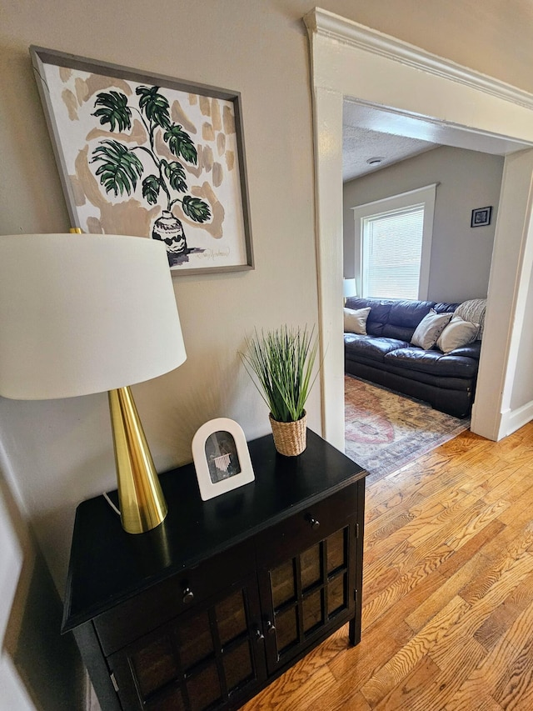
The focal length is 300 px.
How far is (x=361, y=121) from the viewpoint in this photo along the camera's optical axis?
1.26 meters

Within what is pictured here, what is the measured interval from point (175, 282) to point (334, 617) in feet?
4.10

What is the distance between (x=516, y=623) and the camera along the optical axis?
1.18m

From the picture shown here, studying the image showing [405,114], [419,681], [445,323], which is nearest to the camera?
[419,681]

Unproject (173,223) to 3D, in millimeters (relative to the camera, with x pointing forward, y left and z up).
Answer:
(896, 273, 387)

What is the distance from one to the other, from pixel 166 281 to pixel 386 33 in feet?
4.25

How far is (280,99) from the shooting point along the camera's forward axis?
992 millimetres

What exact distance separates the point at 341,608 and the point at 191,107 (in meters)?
1.69

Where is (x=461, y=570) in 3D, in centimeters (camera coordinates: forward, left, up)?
(139, -89, -98)

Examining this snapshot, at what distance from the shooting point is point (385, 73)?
112 centimetres

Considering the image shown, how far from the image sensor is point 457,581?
135cm

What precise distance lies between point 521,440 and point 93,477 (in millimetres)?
2774

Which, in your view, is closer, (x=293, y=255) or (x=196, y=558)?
(x=196, y=558)

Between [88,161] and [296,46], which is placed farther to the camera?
[296,46]

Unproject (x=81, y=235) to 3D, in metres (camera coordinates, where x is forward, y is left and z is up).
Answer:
(0.52, 0.32, 0.20)

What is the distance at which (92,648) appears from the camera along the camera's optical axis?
0.66 meters

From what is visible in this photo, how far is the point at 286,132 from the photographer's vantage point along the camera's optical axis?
1018mm

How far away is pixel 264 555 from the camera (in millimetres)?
849

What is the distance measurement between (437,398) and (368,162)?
9.54ft

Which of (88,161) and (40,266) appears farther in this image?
(88,161)

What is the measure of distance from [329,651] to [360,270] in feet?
14.5

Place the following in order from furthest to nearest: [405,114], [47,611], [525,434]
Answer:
[525,434] → [405,114] → [47,611]

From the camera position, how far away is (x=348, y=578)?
106cm
